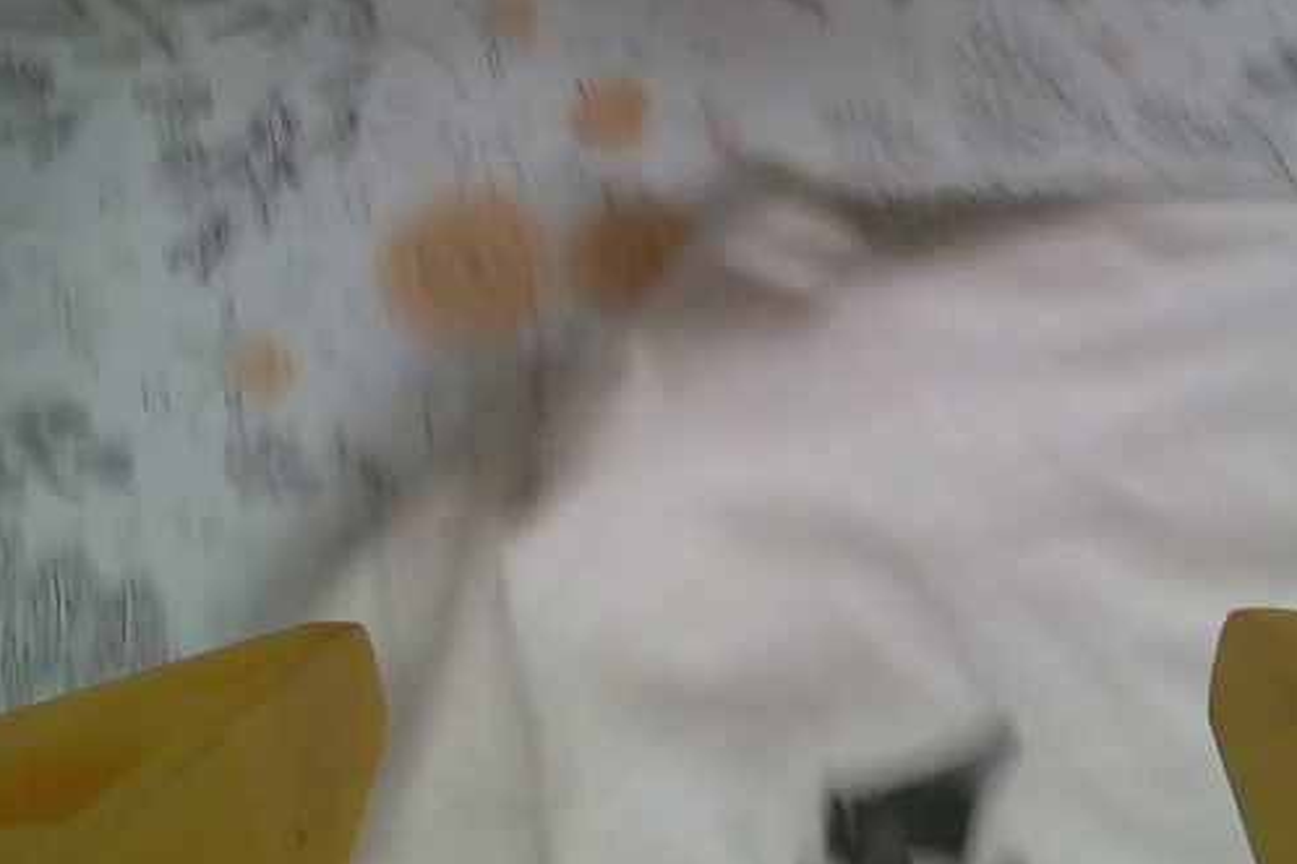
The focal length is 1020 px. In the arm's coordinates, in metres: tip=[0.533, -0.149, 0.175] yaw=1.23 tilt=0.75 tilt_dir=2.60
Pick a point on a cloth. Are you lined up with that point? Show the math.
Cloth: at (1029, 447)
Where the gripper would land if it went straight down: (676, 614)
Error right in the image: about 0.090 m
Error up in the image: about 0.039 m
Image right, in the arm's axes = (cos(yaw), sin(yaw)) = (cos(1.23), sin(1.23)) = (0.334, 0.942)
Image up, in the arm's axes = (-sin(yaw), cos(yaw)) = (-0.942, 0.334)
Move = error right * image right + error up * image up = 0.090 * (0.334, 0.942) + 0.039 * (-0.942, 0.334) = (-0.007, 0.098) m
New position = tip + move = (0.533, -0.149) + (-0.007, 0.098) = (0.526, -0.051) m
Length of the move = sqrt((-0.007)^2 + 0.098^2) = 0.098 m
Lined up (within 0.02 m)? 0.098 >= 0.02, so no
